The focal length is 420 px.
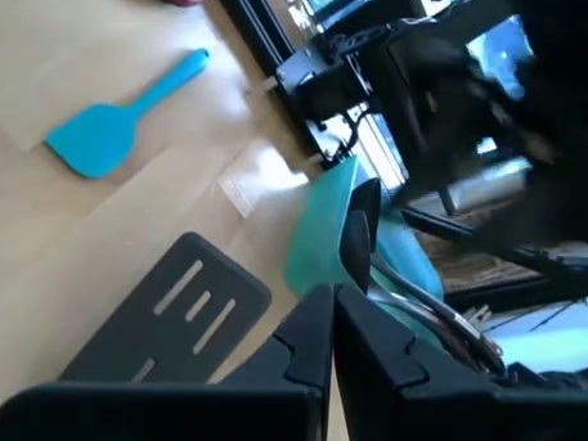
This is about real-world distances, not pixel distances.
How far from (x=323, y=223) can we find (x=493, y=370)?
0.33 meters

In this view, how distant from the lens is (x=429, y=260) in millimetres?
596

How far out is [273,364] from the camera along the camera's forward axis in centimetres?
6.3

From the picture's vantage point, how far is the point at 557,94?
0.658 feet

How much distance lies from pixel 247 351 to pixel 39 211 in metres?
0.19

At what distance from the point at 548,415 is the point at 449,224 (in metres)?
0.56

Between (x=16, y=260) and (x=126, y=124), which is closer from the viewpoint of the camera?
(x=16, y=260)

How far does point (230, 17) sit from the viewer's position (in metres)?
0.48

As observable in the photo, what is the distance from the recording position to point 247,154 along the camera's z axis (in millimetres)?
425

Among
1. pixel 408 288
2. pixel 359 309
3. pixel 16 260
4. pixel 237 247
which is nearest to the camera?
pixel 359 309

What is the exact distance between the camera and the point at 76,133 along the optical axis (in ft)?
0.88

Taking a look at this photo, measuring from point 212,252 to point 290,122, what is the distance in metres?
0.29

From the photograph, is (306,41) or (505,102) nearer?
(505,102)

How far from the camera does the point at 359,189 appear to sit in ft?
1.62

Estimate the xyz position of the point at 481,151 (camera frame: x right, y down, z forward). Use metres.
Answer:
(0.107, -0.039, 0.237)

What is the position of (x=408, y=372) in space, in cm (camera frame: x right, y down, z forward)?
(1.7, 2.3, 6.2)

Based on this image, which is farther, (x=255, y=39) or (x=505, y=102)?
(x=255, y=39)

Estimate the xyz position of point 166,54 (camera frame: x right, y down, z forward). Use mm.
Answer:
(-112, -146, 368)

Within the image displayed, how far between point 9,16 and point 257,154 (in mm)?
236

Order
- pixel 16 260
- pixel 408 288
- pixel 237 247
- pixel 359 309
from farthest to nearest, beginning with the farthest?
1. pixel 408 288
2. pixel 237 247
3. pixel 16 260
4. pixel 359 309

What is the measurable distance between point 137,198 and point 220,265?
0.08m

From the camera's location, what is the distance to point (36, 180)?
23.9 cm

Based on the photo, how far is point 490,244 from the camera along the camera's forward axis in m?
0.20
